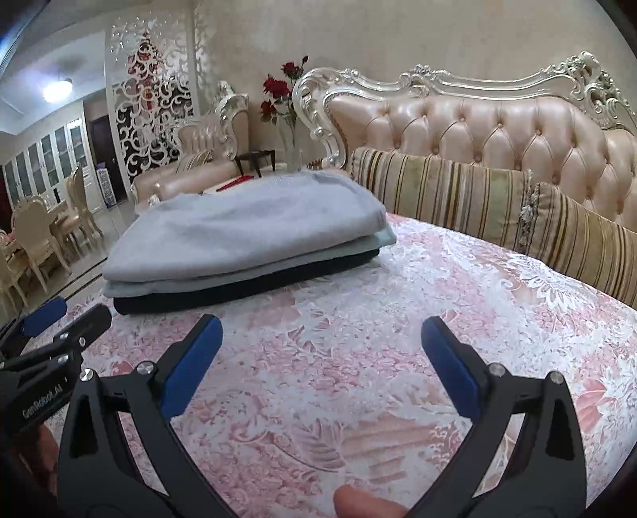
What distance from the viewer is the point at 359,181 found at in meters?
0.705

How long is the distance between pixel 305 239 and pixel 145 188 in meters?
2.030

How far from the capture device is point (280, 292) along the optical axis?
0.280 meters

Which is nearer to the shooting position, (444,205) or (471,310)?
(471,310)

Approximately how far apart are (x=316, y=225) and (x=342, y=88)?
81.9 centimetres

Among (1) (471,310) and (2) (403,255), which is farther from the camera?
(2) (403,255)

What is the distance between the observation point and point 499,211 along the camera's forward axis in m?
0.475

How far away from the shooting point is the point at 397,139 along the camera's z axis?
29.25 inches

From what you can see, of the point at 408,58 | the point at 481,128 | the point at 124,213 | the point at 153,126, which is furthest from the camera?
the point at 124,213

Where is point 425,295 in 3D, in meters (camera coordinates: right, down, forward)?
(0.117, 0.053, 0.258)

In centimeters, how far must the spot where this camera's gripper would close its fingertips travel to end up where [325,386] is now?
9.4

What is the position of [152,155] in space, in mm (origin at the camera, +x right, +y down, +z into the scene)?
(-1614, -886, 1796)

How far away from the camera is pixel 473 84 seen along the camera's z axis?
1.999ft

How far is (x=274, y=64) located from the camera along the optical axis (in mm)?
1175

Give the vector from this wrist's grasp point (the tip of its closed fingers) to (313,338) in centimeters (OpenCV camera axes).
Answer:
(-0.9, 5.0, 9.5)

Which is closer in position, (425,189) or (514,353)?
(514,353)

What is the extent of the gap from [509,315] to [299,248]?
9.98 inches

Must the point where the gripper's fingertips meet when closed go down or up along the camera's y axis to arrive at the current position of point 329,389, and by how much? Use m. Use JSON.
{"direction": "down", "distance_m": 0.080}

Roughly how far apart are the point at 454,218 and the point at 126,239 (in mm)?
661

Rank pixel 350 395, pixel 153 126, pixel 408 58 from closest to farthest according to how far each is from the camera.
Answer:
pixel 350 395
pixel 408 58
pixel 153 126

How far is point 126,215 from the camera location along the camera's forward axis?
3.006m

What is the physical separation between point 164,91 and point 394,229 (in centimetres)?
254.2

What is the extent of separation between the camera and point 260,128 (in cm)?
139.9

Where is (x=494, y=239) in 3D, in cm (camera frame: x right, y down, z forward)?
(41.9, -2.3, 49.2)

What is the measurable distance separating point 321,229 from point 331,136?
723 millimetres

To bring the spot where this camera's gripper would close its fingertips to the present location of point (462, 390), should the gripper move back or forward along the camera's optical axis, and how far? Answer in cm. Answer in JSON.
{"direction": "back", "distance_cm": 6.4}

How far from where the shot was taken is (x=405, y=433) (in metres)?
0.137
